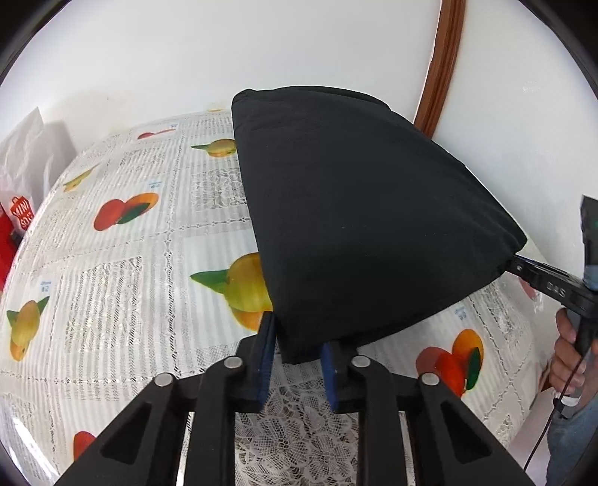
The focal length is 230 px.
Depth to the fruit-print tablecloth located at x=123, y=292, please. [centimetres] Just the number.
17.9
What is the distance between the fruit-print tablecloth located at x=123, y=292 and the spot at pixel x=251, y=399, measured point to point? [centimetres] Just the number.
19.3
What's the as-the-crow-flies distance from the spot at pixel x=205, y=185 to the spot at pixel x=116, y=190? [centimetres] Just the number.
16.4
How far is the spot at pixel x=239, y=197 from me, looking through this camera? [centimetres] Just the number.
28.4
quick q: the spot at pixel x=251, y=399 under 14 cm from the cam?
Yep
